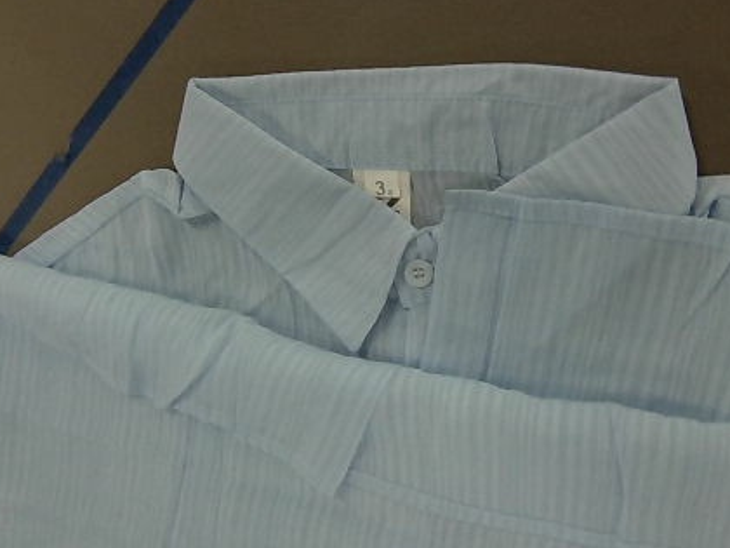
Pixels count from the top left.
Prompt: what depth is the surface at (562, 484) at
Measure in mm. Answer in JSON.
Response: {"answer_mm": 305}

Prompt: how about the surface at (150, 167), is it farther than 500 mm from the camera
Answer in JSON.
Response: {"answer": false}

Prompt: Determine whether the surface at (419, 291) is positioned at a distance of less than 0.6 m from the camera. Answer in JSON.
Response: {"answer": true}

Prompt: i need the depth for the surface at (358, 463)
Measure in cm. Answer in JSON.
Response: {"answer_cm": 33.5}

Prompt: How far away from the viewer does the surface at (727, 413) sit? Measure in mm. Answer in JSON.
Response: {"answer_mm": 290}

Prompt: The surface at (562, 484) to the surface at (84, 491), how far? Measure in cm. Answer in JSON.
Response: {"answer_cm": 23.4}

